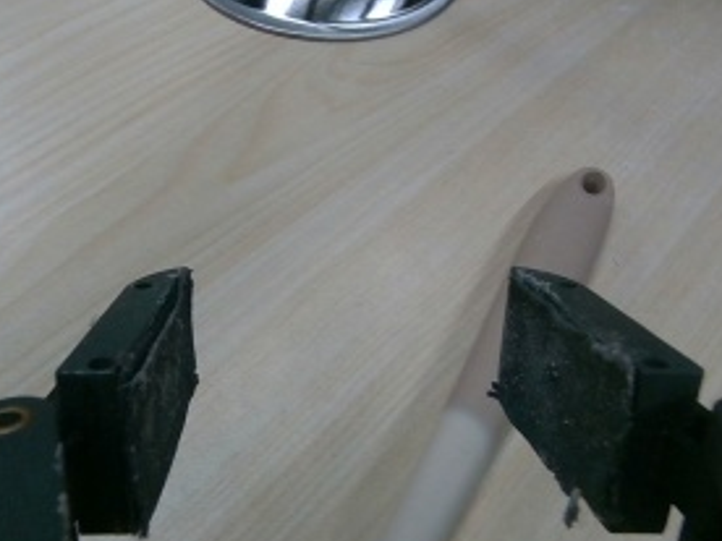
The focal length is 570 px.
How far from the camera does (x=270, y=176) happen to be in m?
0.213

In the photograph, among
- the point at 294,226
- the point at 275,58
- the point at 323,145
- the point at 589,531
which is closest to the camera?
the point at 589,531

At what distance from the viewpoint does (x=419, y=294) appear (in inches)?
7.66

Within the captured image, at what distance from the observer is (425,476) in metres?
0.159

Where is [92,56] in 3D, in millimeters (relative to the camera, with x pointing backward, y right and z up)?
(-237, -118, 94)

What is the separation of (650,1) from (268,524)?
0.319 meters

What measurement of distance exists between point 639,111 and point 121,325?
0.255m

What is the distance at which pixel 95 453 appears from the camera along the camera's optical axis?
66mm

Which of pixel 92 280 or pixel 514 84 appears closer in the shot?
pixel 92 280

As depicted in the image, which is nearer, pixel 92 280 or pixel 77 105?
pixel 92 280

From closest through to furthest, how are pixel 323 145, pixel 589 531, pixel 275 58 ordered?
pixel 589 531, pixel 323 145, pixel 275 58

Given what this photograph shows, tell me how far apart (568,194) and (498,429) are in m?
0.097

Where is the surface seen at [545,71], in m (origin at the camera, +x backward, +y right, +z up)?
(-0.269, 0.084, 0.091)

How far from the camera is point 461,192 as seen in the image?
22.2cm

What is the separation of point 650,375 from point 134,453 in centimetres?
6.3

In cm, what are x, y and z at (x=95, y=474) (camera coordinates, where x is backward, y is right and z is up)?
(-6.6, -3.2, -2.5)

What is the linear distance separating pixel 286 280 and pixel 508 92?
13.9cm

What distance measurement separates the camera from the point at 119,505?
68 millimetres

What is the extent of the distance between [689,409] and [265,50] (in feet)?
0.752

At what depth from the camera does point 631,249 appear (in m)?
0.218

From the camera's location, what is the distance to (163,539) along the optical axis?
0.143m

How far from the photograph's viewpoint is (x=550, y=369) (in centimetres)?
9.0

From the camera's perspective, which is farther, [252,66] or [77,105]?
[252,66]
